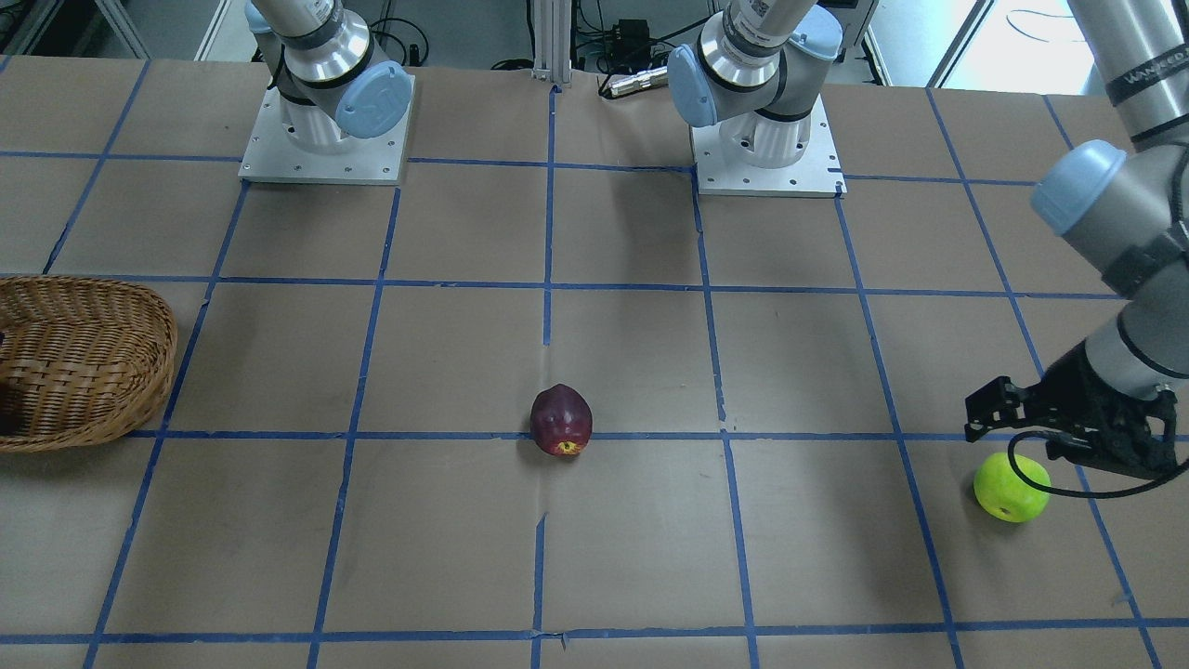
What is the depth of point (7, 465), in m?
0.793
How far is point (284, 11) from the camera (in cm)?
74.1
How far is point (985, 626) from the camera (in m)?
0.763
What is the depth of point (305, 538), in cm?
77.3
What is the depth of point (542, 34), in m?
1.106
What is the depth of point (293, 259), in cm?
97.7
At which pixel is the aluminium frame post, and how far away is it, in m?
(553, 19), 1.090 m
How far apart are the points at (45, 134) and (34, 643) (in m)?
0.833
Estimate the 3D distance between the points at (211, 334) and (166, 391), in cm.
9.9
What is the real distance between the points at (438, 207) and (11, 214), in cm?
64.4
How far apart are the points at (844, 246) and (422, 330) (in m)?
0.671
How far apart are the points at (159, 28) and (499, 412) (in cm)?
263.3
